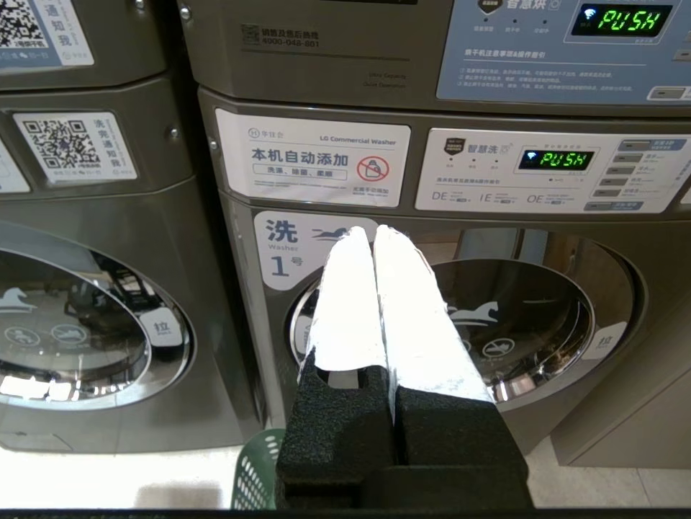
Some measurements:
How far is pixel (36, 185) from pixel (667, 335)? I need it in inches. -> It's about 38.7 in.
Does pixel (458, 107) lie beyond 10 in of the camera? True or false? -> True.
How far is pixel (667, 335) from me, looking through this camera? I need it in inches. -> 32.7 in from the camera.
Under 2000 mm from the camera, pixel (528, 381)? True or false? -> True.
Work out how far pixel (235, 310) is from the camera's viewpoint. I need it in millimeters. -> Approximately 812 mm.
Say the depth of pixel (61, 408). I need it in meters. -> Close to 0.919 m.
